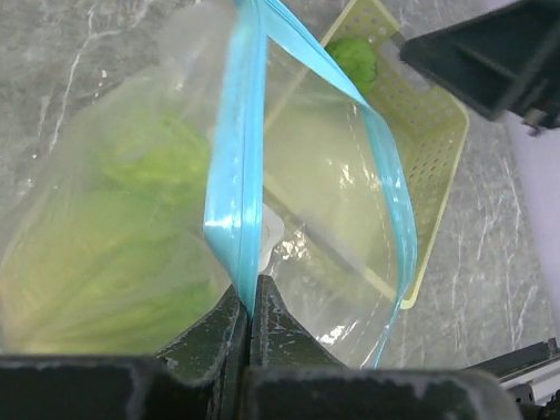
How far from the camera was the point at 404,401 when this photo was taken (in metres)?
0.033

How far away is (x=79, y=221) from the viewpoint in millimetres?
316

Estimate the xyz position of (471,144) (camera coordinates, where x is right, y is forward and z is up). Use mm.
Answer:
(307, 700, 104)

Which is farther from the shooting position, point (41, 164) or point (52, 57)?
point (52, 57)

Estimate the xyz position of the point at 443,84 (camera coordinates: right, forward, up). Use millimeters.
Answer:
(100, 271, 77)

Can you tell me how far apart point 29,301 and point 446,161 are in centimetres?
45.2

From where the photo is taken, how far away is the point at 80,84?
356 mm

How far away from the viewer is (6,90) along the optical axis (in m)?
0.322

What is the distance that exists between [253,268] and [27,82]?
30.4 centimetres

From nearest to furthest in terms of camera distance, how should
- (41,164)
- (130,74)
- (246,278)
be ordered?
1. (246,278)
2. (41,164)
3. (130,74)

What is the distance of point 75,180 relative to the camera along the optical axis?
0.330 metres

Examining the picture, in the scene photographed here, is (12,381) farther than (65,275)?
No

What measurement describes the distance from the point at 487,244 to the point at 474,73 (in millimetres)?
463

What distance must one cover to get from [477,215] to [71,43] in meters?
0.576

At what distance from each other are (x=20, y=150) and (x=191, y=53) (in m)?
0.181

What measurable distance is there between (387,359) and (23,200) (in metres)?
0.387

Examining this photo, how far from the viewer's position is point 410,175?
0.555 metres

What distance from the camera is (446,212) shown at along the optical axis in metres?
0.611

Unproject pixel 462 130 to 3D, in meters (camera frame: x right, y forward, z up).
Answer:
(0.226, 0.541, 0.098)

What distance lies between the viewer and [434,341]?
20.76 inches

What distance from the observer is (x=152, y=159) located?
343mm

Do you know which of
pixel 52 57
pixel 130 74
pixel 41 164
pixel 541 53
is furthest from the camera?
pixel 130 74

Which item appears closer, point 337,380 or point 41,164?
point 337,380
